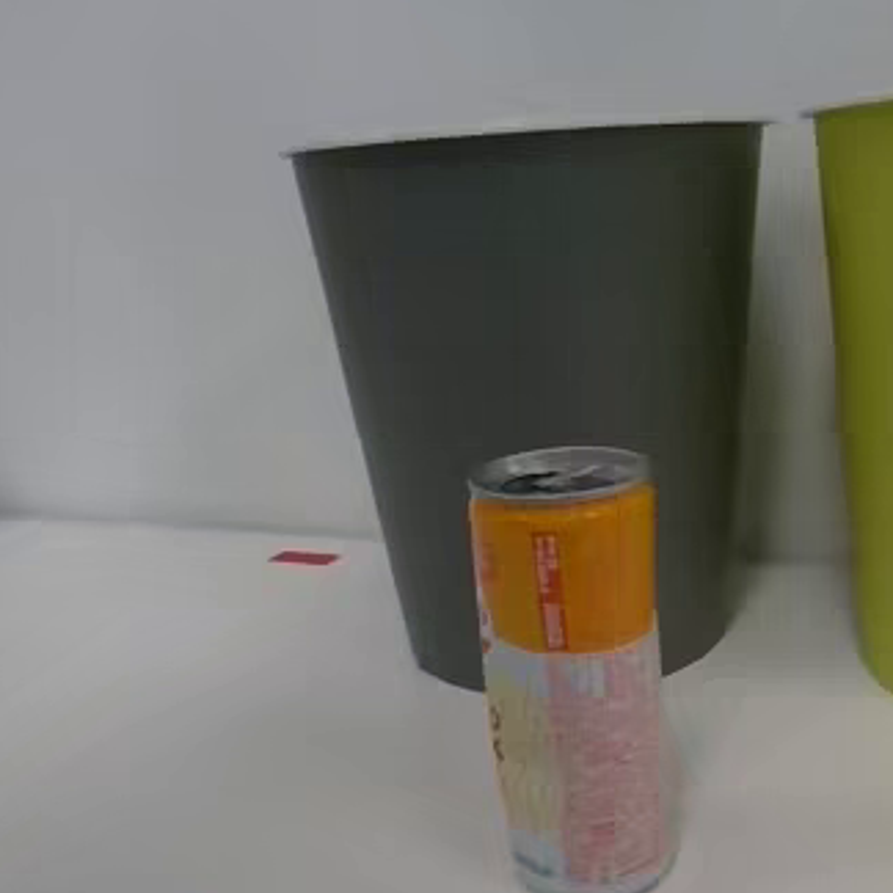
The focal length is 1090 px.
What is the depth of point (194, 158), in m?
0.641
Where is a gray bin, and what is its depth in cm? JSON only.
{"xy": [456, 307], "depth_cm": 40.3}
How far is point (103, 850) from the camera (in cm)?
38.7
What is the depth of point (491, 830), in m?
0.383
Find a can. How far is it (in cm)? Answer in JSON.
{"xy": [566, 569], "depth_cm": 29.0}
